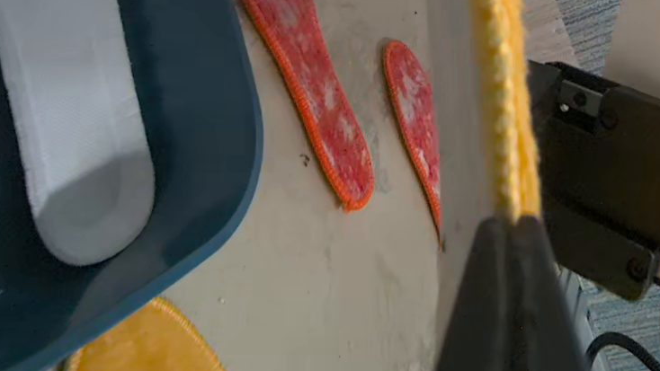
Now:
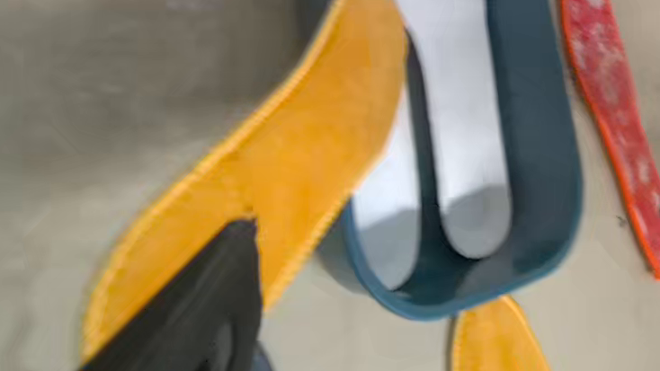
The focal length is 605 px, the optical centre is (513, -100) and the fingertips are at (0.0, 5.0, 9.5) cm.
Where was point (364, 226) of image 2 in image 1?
out of view
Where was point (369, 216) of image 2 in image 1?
out of view
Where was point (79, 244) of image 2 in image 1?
out of view
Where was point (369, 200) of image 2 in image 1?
out of view
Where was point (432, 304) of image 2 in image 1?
[11, 365]
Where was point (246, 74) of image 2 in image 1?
out of view
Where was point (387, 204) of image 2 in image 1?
out of view
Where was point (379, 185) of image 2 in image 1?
out of view
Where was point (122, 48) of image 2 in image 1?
out of view
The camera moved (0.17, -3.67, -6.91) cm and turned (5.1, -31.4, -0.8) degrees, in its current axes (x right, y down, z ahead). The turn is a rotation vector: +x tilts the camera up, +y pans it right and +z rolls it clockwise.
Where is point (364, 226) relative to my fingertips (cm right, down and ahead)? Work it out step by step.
Same point in image 1: out of view, so can't triangulate
Depth ≈ 31.5 cm
Right of the camera ≈ -7.7 cm
Down from the camera ≈ 15.9 cm
From the fingertips = (right, down, depth) - fingertips = (-7.7, 15.9, 31.5) - (0.0, 5.0, 9.5) = (-7.7, 10.9, 22.0) cm
Between the fingers? no
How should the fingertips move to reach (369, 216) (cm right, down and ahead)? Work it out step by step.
Same point in image 1: out of view, so can't triangulate
Depth ≈ 31.9 cm
Right of the camera ≈ -7.6 cm
Down from the camera ≈ 15.7 cm
From the fingertips = (right, down, depth) - fingertips = (-7.6, 15.7, 31.9) - (0.0, 5.0, 9.5) = (-7.6, 10.7, 22.4) cm
Between the fingers? no
